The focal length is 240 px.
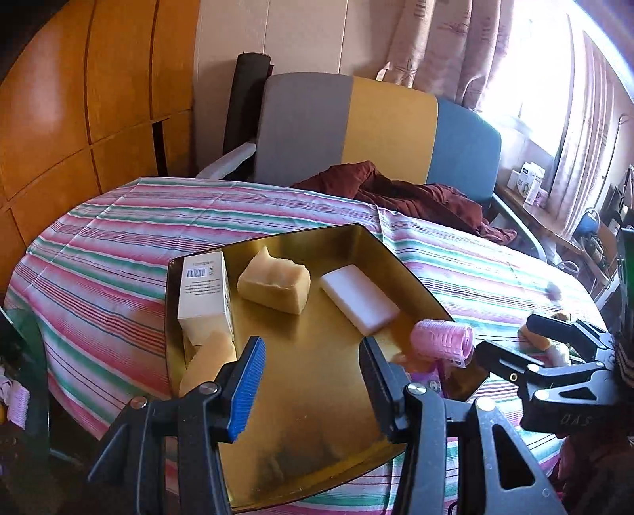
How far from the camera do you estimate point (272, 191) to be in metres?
0.533

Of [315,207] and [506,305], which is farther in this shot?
[315,207]

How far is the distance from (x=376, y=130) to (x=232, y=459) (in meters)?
1.077

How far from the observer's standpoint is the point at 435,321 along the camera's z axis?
230 mm

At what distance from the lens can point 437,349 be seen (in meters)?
0.212

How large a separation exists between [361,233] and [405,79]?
108.2cm

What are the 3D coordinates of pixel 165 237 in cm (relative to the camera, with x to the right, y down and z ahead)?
(-26.7, -7.3, 38.5)

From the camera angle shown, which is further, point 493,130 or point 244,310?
point 493,130

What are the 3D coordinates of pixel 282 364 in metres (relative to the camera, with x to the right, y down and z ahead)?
(-0.030, 0.090, 0.240)

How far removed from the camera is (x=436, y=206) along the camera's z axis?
0.585 meters

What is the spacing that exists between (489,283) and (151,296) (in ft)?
1.892

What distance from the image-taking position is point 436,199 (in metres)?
0.599

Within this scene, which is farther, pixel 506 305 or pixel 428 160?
pixel 428 160

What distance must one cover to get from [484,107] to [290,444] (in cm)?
144.8

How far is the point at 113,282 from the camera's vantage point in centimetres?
29.5

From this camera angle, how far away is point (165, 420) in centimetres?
6.2

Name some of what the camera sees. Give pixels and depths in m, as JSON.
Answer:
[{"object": "white bar", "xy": [358, 303], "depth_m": 0.284}, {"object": "pink hair roller", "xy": [443, 341], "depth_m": 0.206}, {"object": "shiny gold tray", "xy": [317, 448], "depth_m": 0.180}, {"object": "white box", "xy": [204, 295], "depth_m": 0.231}]

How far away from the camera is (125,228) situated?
40.3 cm
